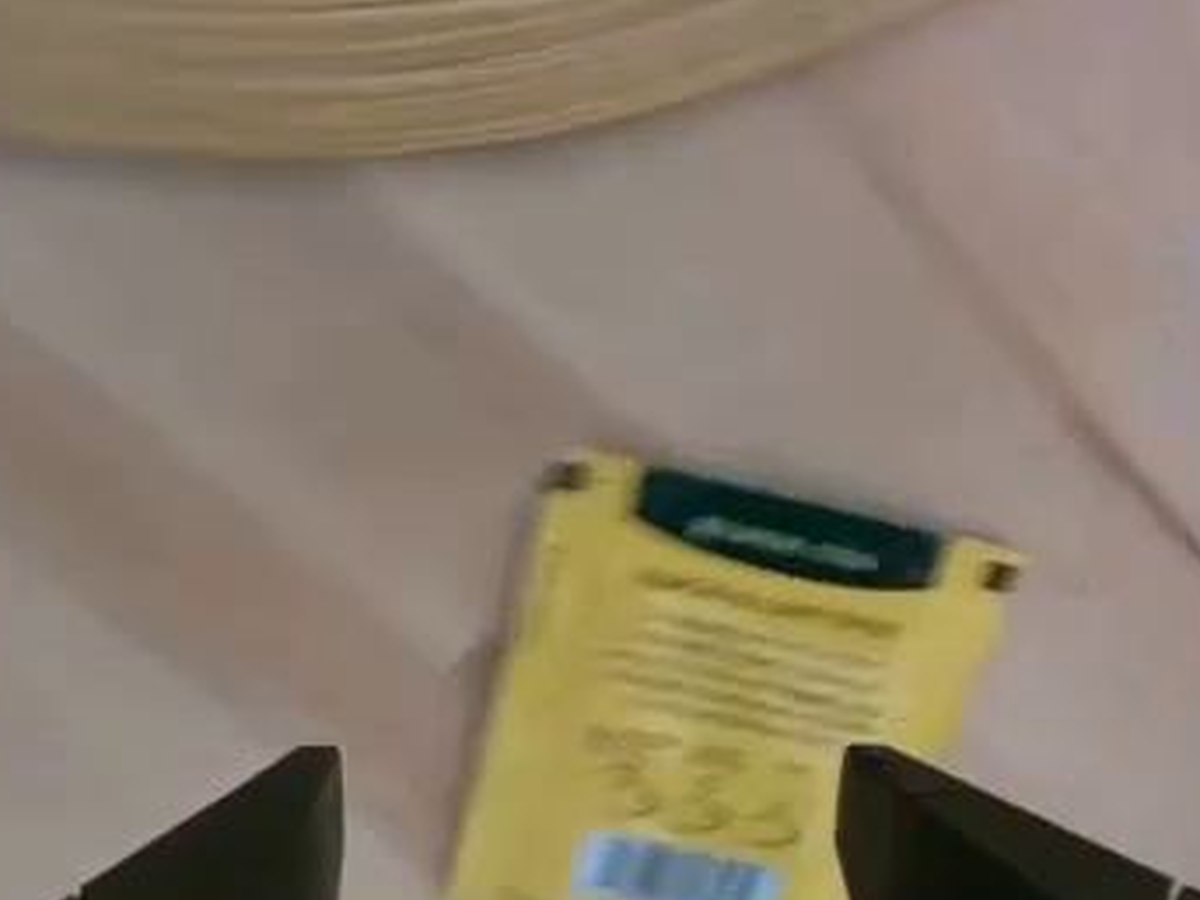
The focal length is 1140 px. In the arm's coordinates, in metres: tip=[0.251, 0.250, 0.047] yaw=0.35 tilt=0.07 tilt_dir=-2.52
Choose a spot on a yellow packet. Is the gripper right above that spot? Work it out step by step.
Yellow packet: pixel (750, 625)
Where the gripper would land: (609, 609)
Offset right in the image ≈ 0.020 m
Offset up in the image ≈ -0.002 m
Image right, in the arm's axes = (cos(yaw), sin(yaw)) = (cos(0.35), sin(0.35)) = (0.939, 0.343)
Image up, in the arm's axes = (-sin(yaw), cos(yaw)) = (-0.343, 0.939)
Move = offset right * image right + offset up * image up = 0.020 * (0.939, 0.343) + (-0.002) * (-0.343, 0.939) = (0.019, 0.005) m
New position = tip + move = (0.251, 0.250) + (0.019, 0.005) = (0.270, 0.255) m
Length of the move = sqrt(0.019^2 + 0.005^2) = 0.01965 m
Lined up (within 0.02 m)? 0.01965 < 0.02, so yes
